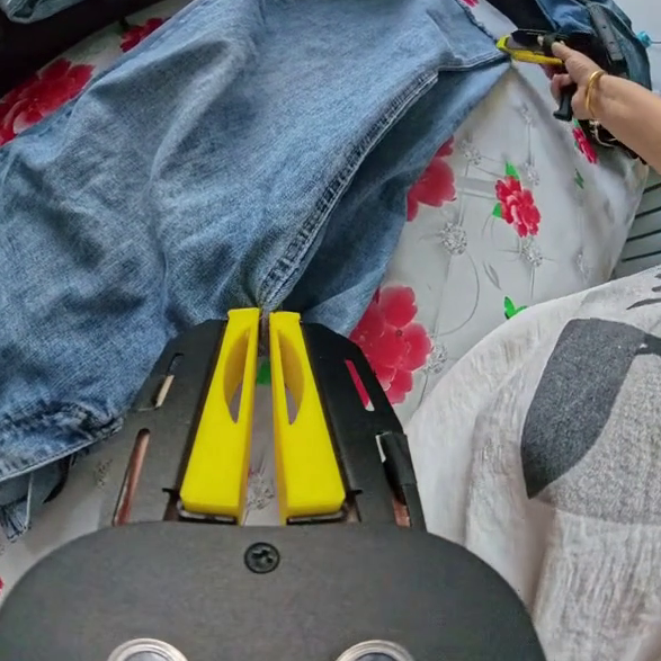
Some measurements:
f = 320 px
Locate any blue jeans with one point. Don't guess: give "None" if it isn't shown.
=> (x=197, y=144)
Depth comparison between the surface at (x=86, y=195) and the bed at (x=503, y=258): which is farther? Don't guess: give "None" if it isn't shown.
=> The bed at (x=503, y=258).
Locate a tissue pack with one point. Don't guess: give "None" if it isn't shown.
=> None
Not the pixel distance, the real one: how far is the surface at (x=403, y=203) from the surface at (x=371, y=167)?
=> Roughly 4 centimeters.
